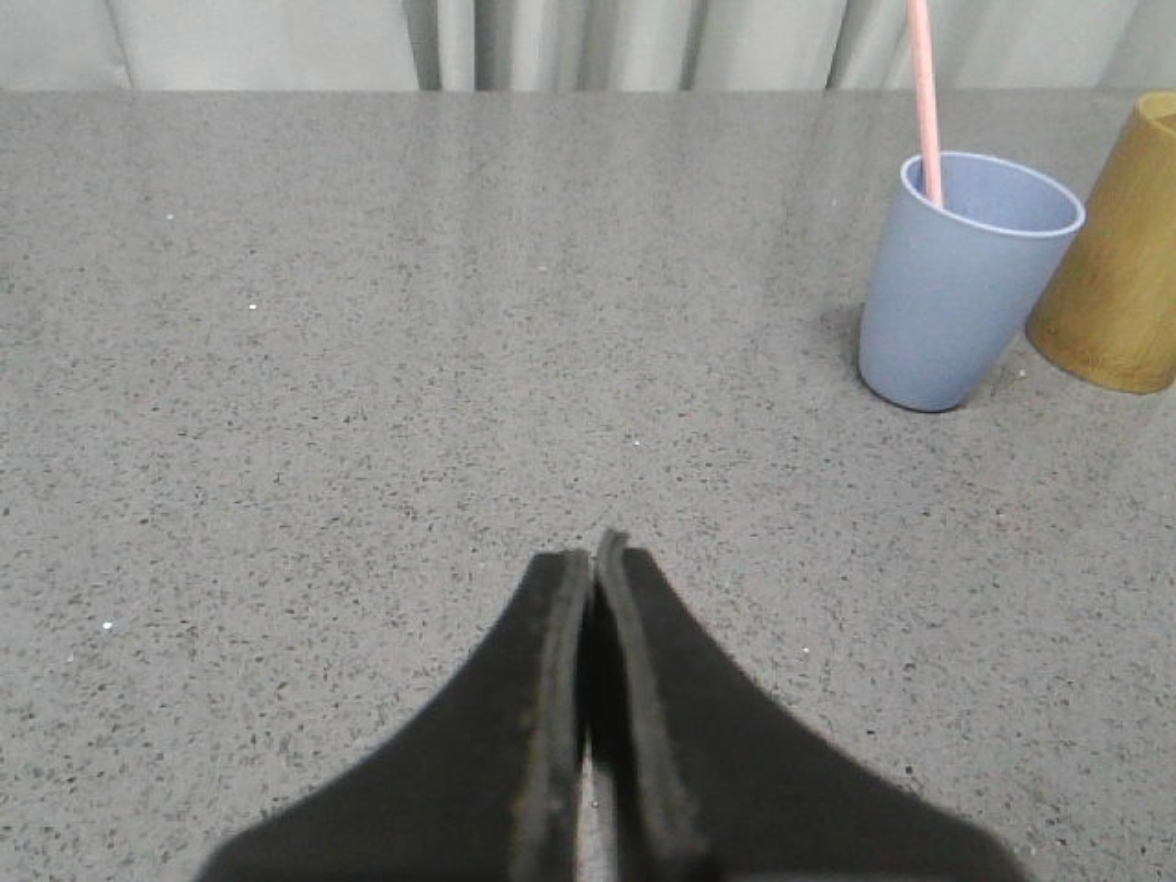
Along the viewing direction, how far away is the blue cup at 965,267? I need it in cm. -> 37.7 cm
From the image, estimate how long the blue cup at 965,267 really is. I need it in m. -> 0.120 m
